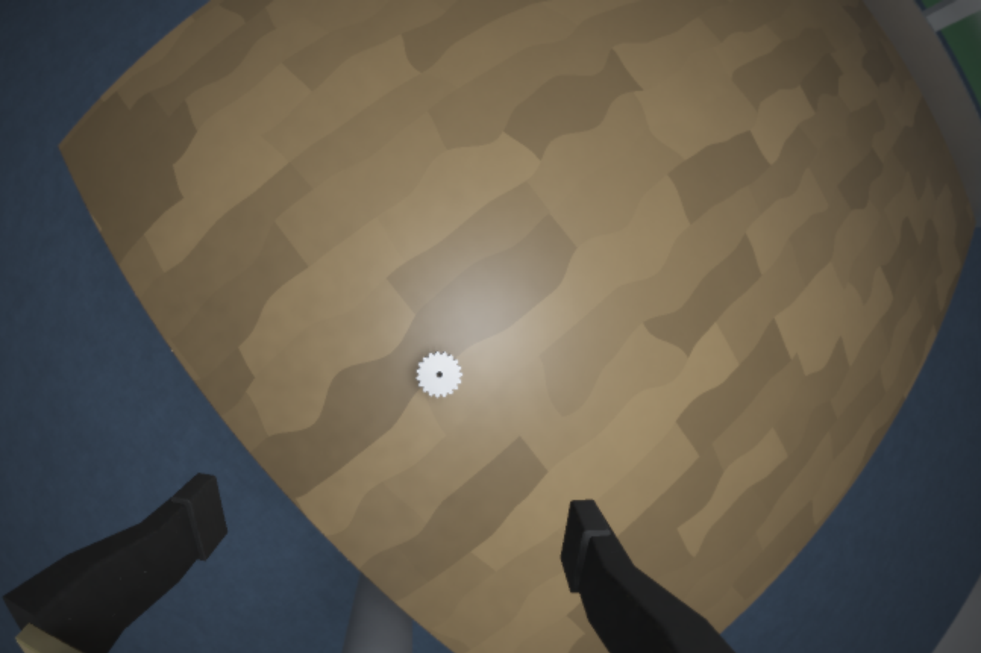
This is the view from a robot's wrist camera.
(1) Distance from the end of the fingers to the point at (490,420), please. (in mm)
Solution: About 267 millimeters.
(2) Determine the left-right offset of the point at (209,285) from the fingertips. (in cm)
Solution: 21 centimeters to the left.
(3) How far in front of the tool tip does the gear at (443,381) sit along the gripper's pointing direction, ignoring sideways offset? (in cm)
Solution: About 24 centimeters.
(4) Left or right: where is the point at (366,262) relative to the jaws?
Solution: Left.
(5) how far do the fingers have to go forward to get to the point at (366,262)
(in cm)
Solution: About 27 centimeters.
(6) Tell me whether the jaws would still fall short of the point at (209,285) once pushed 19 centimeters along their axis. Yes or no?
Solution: Yes.
